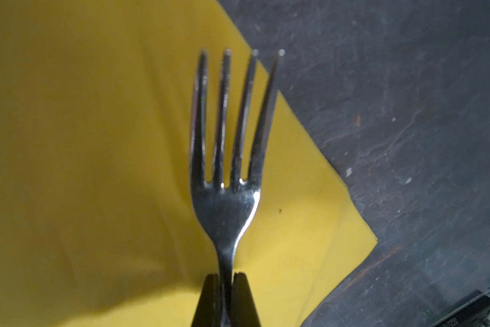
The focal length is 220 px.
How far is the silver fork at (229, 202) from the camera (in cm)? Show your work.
Physical size ≈ 2.5 cm
Edges: (191, 196), (257, 207)
Size in pixels = √((257 - 191)² + (207 - 196)²) = 67 px
Depth = focal length × physical size / size in pixels = 220 × 2.5 / 67 = 8.2 cm
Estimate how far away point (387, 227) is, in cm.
14.2
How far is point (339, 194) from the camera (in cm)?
11.0
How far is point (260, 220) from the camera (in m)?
0.10
